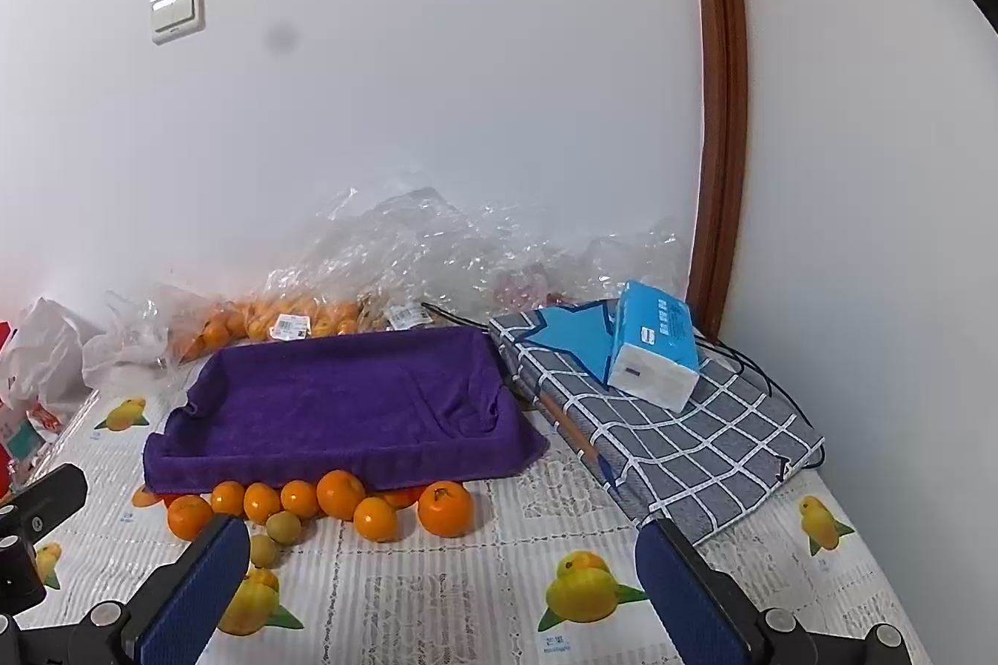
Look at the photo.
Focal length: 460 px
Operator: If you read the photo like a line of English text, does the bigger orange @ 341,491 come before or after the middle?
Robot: Before.
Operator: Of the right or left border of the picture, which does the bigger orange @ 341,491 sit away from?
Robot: Right.
